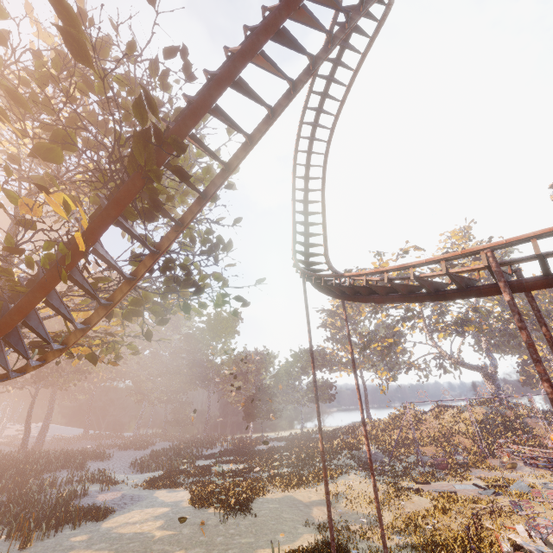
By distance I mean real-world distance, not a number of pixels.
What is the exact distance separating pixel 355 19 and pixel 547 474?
34534 mm

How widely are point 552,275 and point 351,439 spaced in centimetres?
4501

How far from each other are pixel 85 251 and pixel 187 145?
3.57 m

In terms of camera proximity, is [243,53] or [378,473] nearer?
[243,53]

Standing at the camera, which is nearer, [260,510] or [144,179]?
[144,179]

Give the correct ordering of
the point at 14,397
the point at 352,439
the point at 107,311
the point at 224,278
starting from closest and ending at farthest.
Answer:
the point at 107,311, the point at 224,278, the point at 352,439, the point at 14,397

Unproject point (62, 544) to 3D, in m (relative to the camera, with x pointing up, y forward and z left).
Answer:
(-13.15, 13.55, 10.48)

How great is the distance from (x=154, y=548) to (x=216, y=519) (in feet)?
12.5

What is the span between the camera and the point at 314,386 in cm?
1216

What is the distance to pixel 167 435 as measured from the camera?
223 ft

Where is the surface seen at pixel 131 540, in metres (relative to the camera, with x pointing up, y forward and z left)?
(-12.93, 13.55, 7.09)

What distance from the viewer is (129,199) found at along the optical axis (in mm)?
6410

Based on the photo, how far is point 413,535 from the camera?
1285 cm

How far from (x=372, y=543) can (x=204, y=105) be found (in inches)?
711

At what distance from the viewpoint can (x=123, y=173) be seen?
650 cm

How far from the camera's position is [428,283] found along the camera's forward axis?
861 cm

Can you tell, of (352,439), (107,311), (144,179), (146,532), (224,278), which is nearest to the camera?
(144,179)

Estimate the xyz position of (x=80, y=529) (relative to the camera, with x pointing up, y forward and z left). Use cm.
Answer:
(-1401, 1533, 1085)

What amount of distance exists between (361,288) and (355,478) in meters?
19.3

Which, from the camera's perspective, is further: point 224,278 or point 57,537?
point 57,537

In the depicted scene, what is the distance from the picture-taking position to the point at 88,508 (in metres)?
17.9

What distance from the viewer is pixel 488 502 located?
17422mm

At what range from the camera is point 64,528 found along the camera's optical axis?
51.2ft
